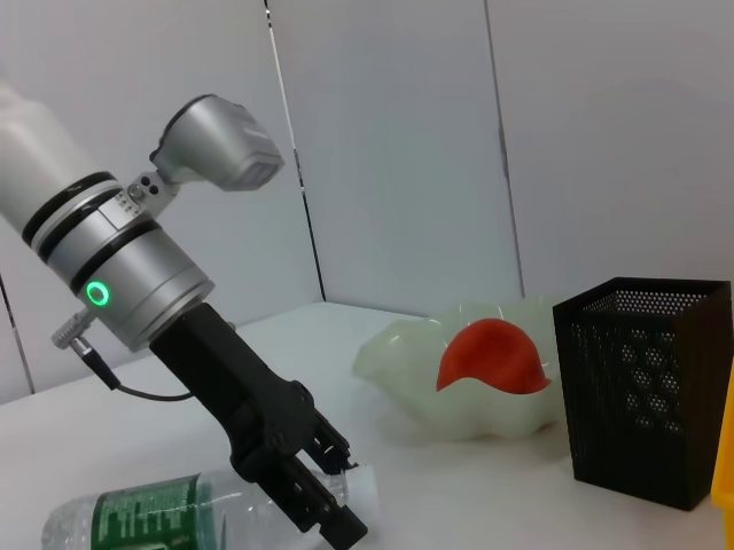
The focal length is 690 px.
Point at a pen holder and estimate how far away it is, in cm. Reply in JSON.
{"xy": [643, 343], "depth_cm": 36.5}
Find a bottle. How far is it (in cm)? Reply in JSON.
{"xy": [212, 510], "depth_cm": 36.8}
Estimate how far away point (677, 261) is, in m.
0.573
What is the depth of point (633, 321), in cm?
36.5
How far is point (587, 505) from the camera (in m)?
0.394
